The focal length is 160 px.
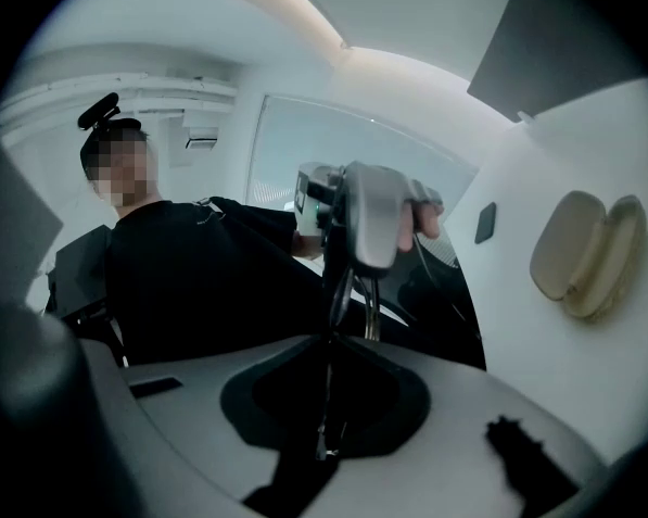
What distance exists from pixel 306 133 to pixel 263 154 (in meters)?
0.464

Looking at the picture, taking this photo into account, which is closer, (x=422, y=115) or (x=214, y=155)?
(x=422, y=115)

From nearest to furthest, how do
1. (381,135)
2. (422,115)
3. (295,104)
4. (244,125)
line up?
1. (422,115)
2. (381,135)
3. (295,104)
4. (244,125)

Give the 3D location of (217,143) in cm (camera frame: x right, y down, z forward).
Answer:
(-116.4, -122.5, 136.1)

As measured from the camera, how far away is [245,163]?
131.4 cm

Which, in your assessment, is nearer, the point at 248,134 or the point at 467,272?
the point at 467,272

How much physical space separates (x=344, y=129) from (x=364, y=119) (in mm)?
135

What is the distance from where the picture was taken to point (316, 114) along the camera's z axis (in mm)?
845

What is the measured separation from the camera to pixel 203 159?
1.587 m

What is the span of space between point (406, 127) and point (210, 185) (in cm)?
221.4

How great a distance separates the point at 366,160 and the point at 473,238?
73.9cm

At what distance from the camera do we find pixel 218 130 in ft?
4.187

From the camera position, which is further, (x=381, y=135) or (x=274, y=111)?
(x=274, y=111)

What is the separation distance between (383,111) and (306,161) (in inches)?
23.85

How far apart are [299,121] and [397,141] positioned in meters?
0.688

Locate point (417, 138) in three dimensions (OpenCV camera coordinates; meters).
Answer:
(0.489, -0.633, 0.661)

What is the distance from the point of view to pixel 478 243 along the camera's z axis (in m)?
0.386

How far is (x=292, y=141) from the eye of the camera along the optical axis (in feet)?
3.350

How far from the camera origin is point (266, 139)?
110.2cm

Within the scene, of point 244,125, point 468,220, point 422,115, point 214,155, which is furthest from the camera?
point 214,155

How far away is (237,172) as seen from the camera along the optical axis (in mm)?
1417

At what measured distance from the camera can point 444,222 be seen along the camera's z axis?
0.800 metres

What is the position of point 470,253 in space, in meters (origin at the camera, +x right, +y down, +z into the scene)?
(0.463, -0.013, 0.410)
